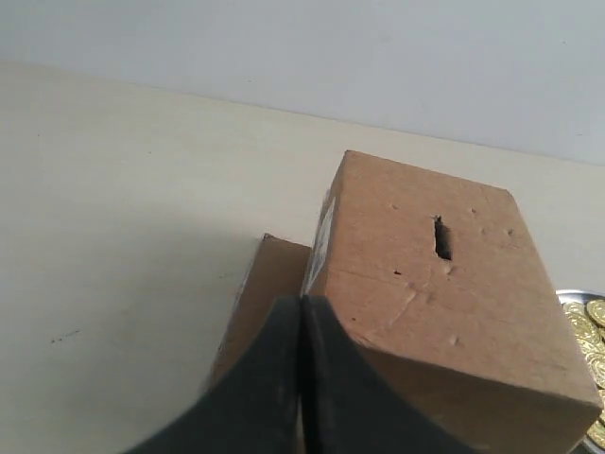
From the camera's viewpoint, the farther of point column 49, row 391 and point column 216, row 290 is point column 216, row 290.
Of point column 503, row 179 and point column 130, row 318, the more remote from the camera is point column 503, row 179.
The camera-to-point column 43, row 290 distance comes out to 336 millimeters.
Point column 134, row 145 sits 521 millimeters from the camera.
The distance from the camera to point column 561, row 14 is 596 millimeters.
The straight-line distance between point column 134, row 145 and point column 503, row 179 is 470 millimeters.
